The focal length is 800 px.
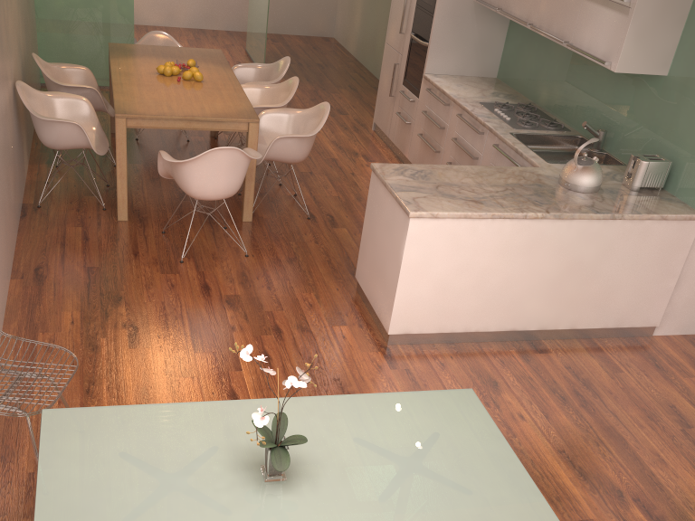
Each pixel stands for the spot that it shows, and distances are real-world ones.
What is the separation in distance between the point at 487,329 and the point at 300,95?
5412 millimetres

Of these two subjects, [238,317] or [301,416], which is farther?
[238,317]

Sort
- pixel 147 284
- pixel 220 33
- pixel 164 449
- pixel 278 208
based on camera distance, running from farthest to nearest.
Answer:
pixel 220 33 → pixel 278 208 → pixel 147 284 → pixel 164 449

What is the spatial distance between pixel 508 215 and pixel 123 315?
237cm

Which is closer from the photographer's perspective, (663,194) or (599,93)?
(663,194)

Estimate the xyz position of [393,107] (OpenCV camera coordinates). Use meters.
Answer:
(0.45, -1.51, 8.24)

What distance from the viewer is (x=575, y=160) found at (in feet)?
16.8

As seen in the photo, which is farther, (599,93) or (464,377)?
(599,93)

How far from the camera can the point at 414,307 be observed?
483cm

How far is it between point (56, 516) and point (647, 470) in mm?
3011

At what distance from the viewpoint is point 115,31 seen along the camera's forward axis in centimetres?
875

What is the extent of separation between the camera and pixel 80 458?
2851 millimetres

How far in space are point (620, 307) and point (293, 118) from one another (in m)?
2.96

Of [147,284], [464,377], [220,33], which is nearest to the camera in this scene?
[464,377]

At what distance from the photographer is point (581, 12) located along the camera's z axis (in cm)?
571

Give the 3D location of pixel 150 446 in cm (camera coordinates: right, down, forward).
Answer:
(-75, 71, 296)

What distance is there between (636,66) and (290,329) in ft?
9.06

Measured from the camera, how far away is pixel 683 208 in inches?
202

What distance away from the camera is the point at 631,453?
14.0ft

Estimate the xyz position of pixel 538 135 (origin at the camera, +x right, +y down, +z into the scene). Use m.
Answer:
(1.42, -0.92, 6.20)

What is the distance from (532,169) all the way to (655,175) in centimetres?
76

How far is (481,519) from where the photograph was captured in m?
2.86

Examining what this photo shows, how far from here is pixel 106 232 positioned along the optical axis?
19.1ft
